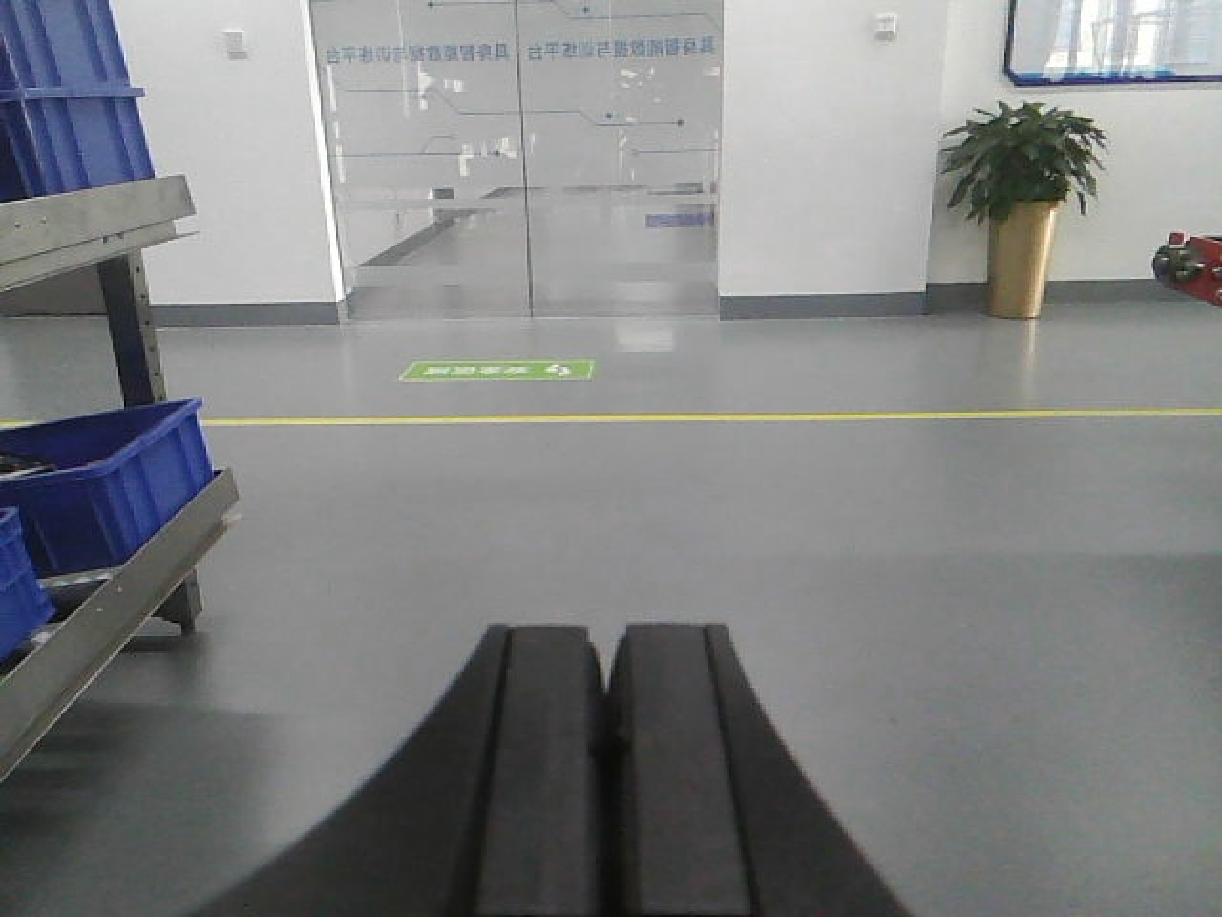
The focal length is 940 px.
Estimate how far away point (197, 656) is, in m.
1.79
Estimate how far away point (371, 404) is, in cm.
322.4
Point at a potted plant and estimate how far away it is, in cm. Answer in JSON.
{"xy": [1022, 161], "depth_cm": 384.4}
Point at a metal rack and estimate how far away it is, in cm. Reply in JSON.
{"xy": [115, 595], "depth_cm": 131.5}
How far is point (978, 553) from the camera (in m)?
2.10
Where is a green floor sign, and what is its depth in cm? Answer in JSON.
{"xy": [499, 369], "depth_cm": 356.8}
